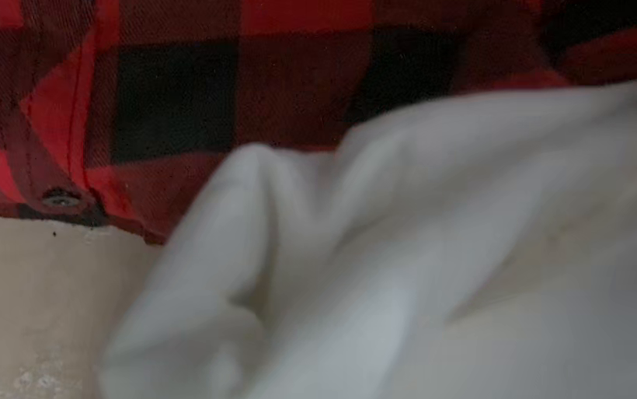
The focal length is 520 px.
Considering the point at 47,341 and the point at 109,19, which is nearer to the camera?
the point at 109,19

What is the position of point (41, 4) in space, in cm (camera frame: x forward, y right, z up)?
(13.9, -8.1, 5.4)

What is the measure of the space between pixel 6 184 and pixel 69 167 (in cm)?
2.4

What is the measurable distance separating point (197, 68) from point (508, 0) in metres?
0.086

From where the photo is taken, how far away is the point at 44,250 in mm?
232

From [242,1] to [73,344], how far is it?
0.184 m

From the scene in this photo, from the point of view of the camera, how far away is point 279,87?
157 mm

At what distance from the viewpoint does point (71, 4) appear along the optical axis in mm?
140

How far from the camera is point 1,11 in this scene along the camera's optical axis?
0.138 metres

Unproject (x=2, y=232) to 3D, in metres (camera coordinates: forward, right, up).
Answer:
(0.229, -0.155, -0.015)

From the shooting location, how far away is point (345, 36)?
155mm

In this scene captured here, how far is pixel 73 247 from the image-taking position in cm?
23.3

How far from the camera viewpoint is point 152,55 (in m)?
0.148

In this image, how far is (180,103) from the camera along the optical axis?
153mm

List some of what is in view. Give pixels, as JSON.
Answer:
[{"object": "white shirt", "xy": [480, 308]}]

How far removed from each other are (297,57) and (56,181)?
83 mm
